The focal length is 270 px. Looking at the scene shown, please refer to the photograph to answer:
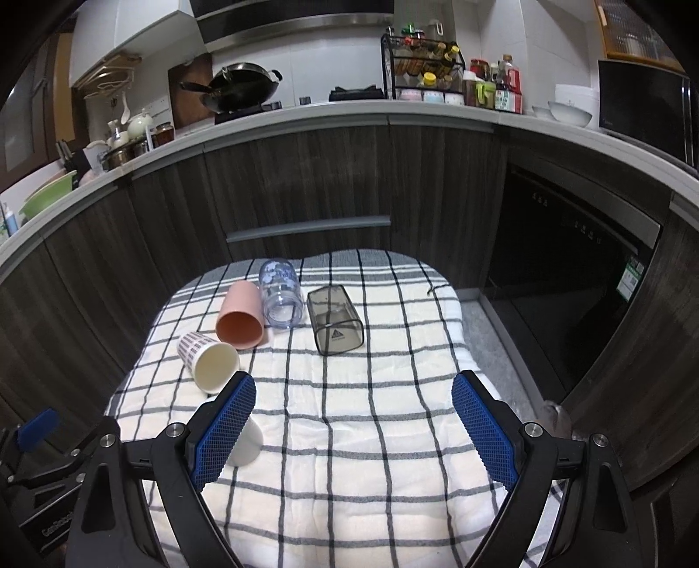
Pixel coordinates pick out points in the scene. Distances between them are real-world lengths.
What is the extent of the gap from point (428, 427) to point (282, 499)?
7.21 inches

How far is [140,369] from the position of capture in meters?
0.355

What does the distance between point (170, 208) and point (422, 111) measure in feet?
3.038

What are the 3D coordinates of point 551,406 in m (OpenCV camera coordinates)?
(0.497, 0.268, 0.502)

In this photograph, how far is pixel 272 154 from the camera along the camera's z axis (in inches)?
28.62

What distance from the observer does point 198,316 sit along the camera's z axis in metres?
0.461

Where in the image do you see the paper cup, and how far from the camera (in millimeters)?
[209,360], 313 millimeters

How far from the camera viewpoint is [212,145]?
676 millimetres

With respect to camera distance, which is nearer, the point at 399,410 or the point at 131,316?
the point at 399,410

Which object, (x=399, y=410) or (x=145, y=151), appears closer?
(x=399, y=410)

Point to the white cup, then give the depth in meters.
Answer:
(246,443), 0.248 meters

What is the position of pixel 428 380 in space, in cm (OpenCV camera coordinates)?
(9.7, 10.5, 33.1)

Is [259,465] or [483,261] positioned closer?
[259,465]

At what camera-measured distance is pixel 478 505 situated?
0.193 m

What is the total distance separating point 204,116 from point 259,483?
1.537 m

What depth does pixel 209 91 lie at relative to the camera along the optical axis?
2.118 ft

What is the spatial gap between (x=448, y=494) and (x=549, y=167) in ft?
2.488

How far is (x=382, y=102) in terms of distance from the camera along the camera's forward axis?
624 mm

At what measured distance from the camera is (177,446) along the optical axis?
0.195 ft
